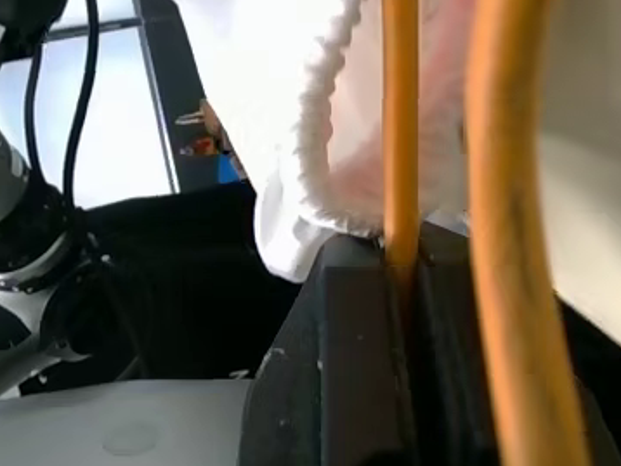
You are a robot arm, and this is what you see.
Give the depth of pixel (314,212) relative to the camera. 3.3 in
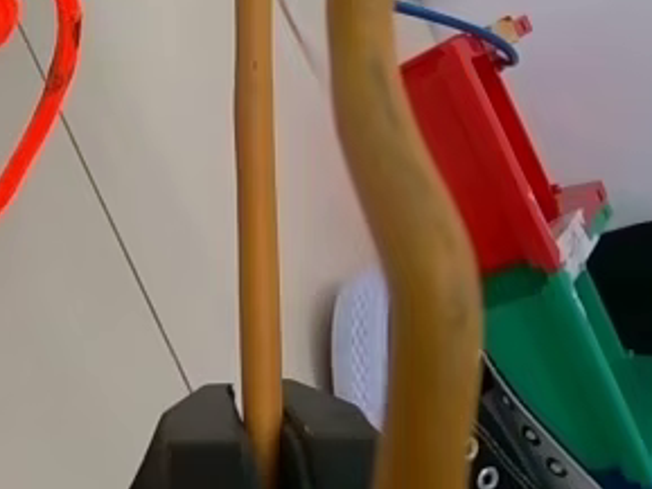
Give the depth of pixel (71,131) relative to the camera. 11.7 in
